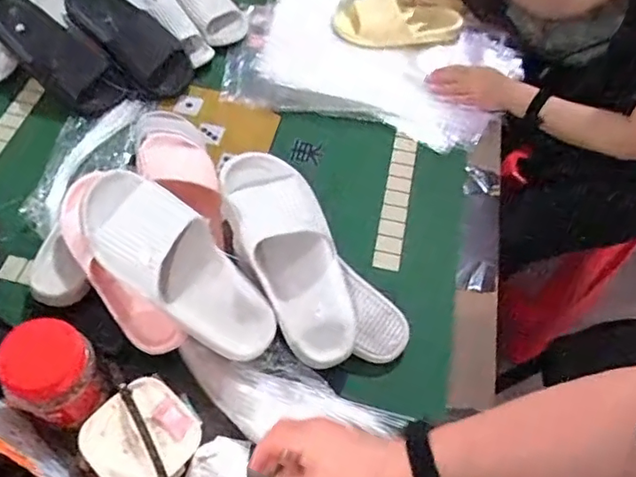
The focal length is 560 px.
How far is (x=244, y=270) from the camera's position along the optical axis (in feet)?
2.263

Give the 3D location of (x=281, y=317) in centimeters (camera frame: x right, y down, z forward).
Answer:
(-4.6, 9.8, 68.1)

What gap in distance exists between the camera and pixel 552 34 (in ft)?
4.028

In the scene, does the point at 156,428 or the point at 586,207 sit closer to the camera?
the point at 156,428

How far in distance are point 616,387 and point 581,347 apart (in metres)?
0.800

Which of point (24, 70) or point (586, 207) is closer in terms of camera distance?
point (24, 70)

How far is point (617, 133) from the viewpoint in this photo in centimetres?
97.4

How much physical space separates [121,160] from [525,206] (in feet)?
2.915

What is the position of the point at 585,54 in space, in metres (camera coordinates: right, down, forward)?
(0.586, -0.403, 1.265)

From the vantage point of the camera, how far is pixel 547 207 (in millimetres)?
1290

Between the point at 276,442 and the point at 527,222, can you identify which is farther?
the point at 527,222

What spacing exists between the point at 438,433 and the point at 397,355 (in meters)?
0.272

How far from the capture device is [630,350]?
3.688ft

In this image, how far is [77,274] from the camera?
72.4cm

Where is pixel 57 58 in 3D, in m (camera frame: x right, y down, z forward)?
(-0.449, -0.310, 0.946)

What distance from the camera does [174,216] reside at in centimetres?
64.2

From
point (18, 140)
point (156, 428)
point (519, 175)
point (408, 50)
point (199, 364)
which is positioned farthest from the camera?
point (519, 175)

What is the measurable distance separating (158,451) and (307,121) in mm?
602

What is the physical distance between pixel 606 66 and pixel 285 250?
3.348ft

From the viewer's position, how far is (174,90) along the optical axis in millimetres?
984

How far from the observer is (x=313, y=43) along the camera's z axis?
3.432ft

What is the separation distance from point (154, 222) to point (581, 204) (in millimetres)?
987

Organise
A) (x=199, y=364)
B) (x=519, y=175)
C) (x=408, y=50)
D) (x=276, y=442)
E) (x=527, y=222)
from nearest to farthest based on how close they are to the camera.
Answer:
(x=276, y=442), (x=199, y=364), (x=408, y=50), (x=519, y=175), (x=527, y=222)
